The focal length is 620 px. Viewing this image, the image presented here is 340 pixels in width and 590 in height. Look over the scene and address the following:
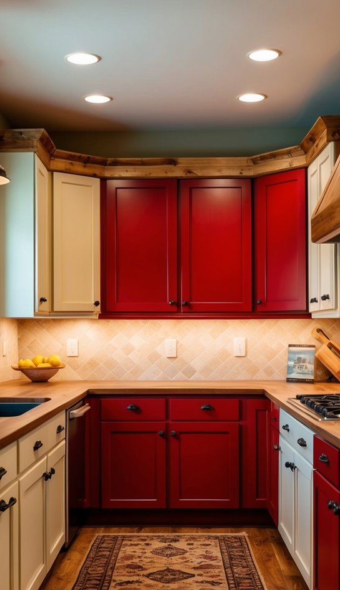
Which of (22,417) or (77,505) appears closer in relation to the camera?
(22,417)

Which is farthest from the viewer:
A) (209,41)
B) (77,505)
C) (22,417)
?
(77,505)

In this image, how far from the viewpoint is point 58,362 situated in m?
4.08

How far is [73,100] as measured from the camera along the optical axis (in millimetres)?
3877

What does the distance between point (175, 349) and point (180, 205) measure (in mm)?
1014

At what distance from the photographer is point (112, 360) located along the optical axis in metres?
4.45

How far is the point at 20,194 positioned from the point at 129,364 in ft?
4.66

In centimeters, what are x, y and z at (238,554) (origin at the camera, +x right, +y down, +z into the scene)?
(38, 145, 345)

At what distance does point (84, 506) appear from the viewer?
3886 millimetres

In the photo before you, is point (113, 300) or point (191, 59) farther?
point (113, 300)

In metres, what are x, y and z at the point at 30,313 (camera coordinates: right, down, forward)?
(-0.84, 0.11, 3.74)

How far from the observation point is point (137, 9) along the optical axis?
2770mm

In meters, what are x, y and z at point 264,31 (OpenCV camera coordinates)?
(0.45, -1.26, 3.01)

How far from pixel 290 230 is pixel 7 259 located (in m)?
1.83

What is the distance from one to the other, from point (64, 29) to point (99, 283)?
174 cm

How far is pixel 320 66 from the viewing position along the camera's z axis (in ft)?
11.2

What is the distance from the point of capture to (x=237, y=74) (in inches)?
138

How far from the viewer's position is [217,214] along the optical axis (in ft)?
14.0

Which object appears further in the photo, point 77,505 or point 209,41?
point 77,505

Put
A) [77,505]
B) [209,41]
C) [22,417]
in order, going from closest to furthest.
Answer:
[22,417]
[209,41]
[77,505]

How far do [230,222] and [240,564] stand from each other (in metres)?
2.16

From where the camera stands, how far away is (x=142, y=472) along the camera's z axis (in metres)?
3.91

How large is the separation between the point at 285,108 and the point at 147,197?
108cm
